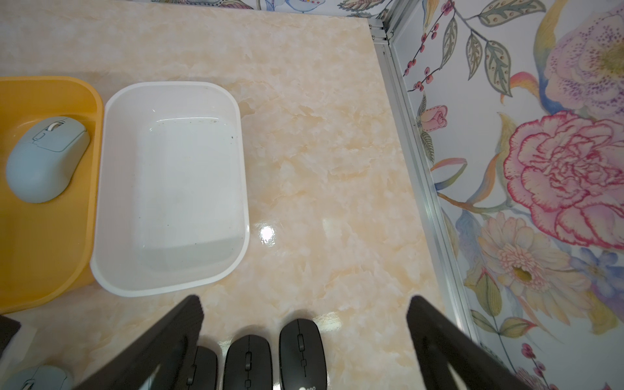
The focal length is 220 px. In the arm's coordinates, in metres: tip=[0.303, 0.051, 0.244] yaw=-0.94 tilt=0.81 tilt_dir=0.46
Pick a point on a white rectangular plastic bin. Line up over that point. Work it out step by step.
White rectangular plastic bin: pixel (188, 104)
Going straight down, the gripper lands at: (276, 280)
Offset right in the picture ≈ -0.145 m
Offset up in the picture ≈ 0.231 m
Picture right, in the arm's axes = (cos(yaw), sin(yaw)) = (cos(-0.94), sin(-0.94)) = (0.590, -0.808)
Picture up, in the arm's axes = (-sin(yaw), cos(yaw)) = (0.808, 0.590)
Move = offset right × picture right + offset up × picture up = -0.145 × (0.590, -0.808) + 0.231 × (0.808, 0.590) = (0.101, 0.253) m
Target = tip + move = (0.303, 0.051) + (0.101, 0.253) = (0.404, 0.304) m
Length of the move = √(0.101² + 0.253²) = 0.272 m
Lined up to begin with (within 0.02 m)? 0.272 ≥ 0.02, so no
